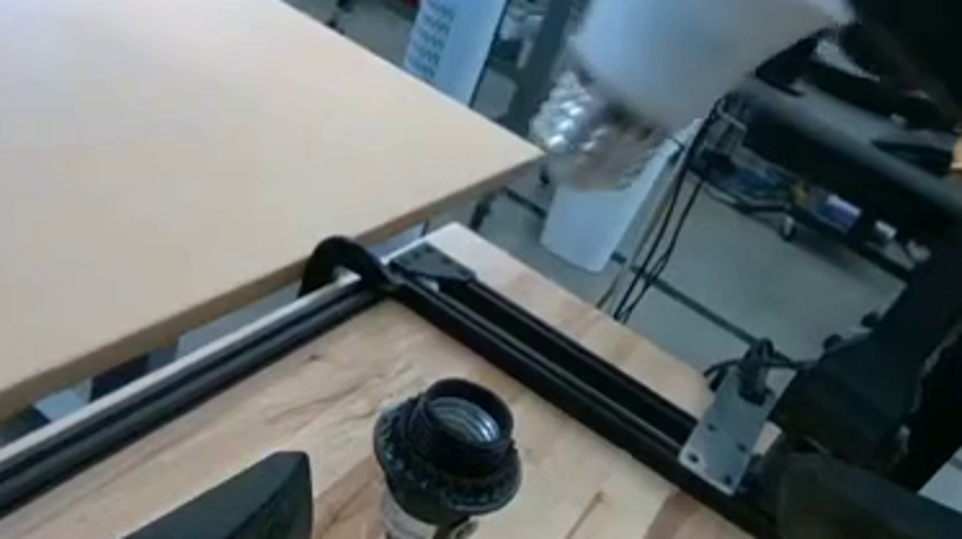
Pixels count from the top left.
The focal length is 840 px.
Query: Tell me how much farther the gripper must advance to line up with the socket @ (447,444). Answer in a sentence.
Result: In the pointing direction, the distance still to close between the jaws and the socket @ (447,444) is 15.2 centimeters.
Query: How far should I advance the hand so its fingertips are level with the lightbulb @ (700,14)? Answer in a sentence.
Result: For the fingertips to be even with the lightbulb @ (700,14), the arm must advance 6.5 centimeters.
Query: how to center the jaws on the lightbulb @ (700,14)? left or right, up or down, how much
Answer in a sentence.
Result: To face the lightbulb @ (700,14) head-on, the hand should translate 3.0 centimeters to the right and 6.0 centimeters up.
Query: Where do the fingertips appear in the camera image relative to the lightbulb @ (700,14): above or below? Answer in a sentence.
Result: In the camera image, the fingertips are below the lightbulb @ (700,14).
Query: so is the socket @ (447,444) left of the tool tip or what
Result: Yes
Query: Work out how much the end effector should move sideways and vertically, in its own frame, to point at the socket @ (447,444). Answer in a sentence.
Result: In the end effector's frame, pointing the fingers straight at the socket @ (447,444) calls for a shift of 2.0 centimeters to the left and 7.1 centimeters down.
